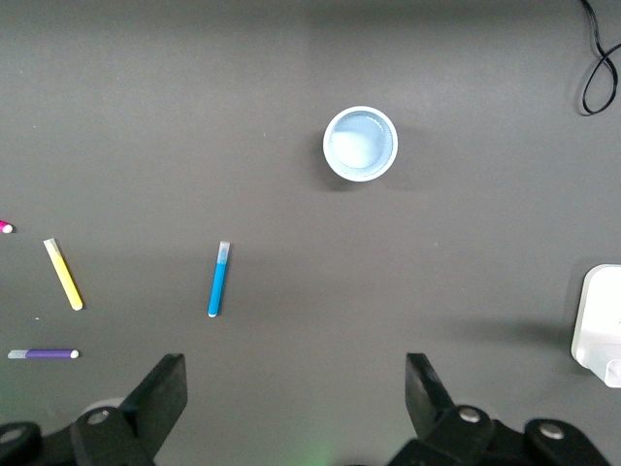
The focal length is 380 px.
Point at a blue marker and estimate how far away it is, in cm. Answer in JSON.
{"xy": [223, 252], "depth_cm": 61.7}
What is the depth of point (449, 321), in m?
0.604
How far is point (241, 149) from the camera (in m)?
0.578
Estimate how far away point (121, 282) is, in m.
0.654
